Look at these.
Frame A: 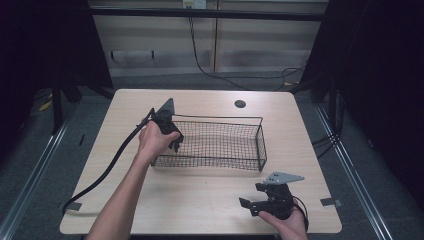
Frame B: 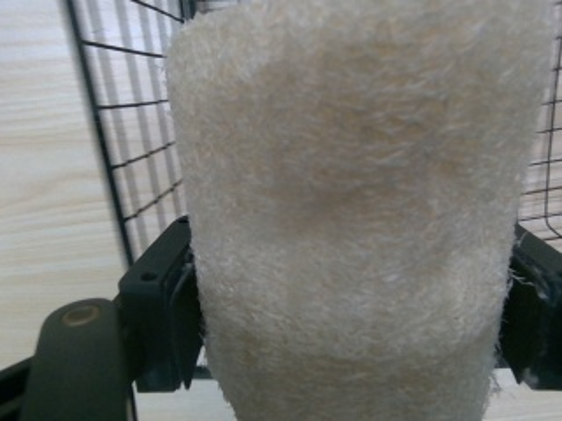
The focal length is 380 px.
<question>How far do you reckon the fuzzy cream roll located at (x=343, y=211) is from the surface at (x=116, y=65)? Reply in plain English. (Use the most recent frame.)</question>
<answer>The distance separating the fuzzy cream roll located at (x=343, y=211) and the surface at (x=116, y=65) is roughly 5.9in.</answer>
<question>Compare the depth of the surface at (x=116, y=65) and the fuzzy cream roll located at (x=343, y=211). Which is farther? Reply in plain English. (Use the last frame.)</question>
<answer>Between the surface at (x=116, y=65) and the fuzzy cream roll located at (x=343, y=211), the object deeper in the scene is the surface at (x=116, y=65).</answer>
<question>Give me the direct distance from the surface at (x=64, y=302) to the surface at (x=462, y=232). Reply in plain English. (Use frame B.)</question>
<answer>In the real scene, the surface at (x=64, y=302) and the surface at (x=462, y=232) are separated by 8.1in, point to point.</answer>
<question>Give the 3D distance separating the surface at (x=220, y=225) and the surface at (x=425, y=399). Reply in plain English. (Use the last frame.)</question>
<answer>The estimated distance from the surface at (x=425, y=399) to the surface at (x=220, y=225) is 1.4in.</answer>
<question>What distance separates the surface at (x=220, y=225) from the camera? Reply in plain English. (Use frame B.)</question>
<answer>The camera is separated from the surface at (x=220, y=225) by 1.9in.</answer>
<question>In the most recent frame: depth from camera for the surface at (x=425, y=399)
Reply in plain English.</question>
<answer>The surface at (x=425, y=399) has a depth from the camera of 2.0in.</answer>
